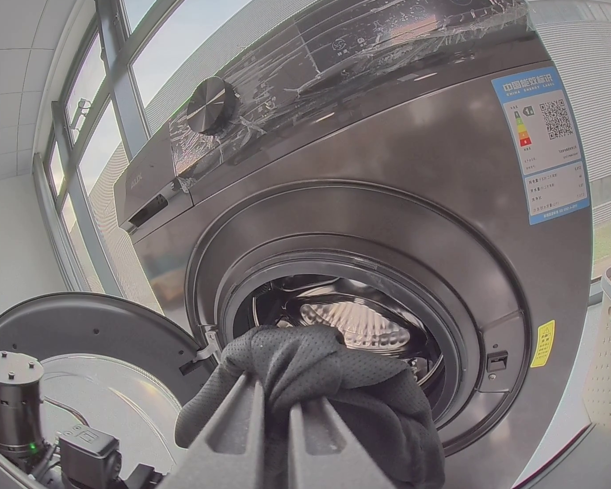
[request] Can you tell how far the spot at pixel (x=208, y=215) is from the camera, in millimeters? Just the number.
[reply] 251
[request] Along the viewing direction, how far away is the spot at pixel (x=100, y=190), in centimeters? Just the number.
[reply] 155.3
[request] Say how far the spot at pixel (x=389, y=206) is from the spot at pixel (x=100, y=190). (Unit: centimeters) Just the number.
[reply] 239.0
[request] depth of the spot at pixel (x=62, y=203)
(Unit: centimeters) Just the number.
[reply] 204.6
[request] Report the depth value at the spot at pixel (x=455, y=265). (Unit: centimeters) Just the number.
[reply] 18.2
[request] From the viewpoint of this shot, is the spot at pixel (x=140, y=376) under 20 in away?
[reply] yes
